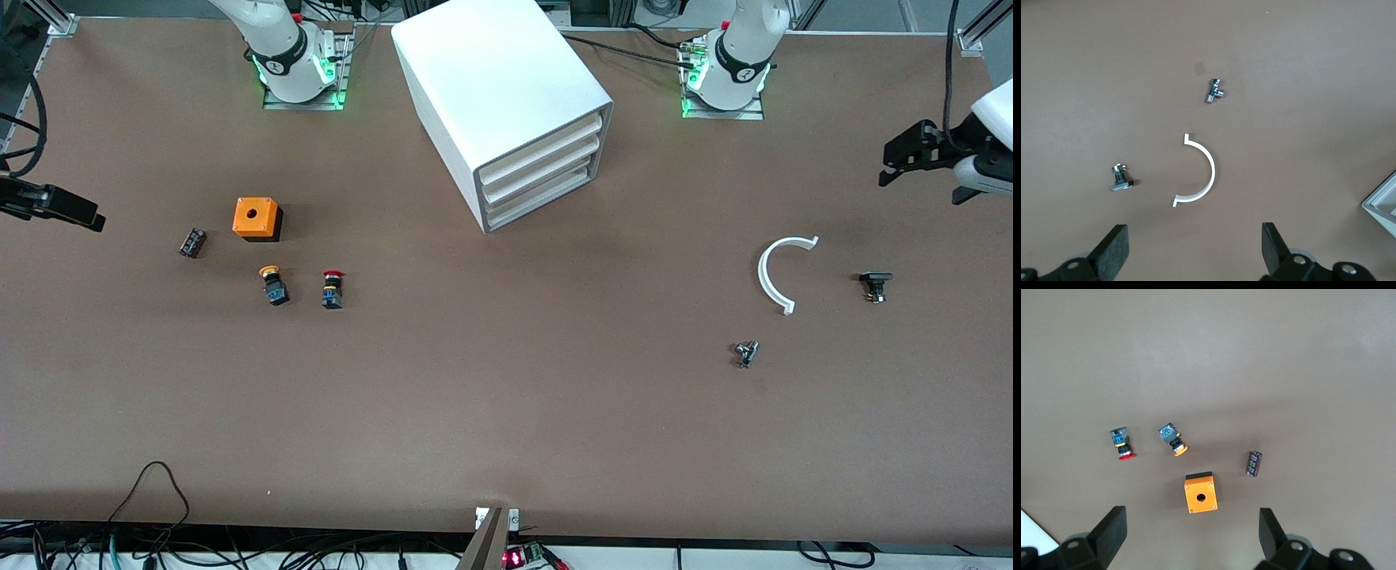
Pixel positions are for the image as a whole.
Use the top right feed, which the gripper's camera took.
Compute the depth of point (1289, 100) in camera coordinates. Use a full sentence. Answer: The camera is separated from point (1289, 100) by 23.0 in.
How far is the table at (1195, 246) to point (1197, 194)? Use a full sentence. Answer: The segment joining the table at (1195, 246) and point (1197, 194) has a length of 6.1 in.
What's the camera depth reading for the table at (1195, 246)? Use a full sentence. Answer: The table at (1195, 246) has a depth from the camera of 24.8 in.
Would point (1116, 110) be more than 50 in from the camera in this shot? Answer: No
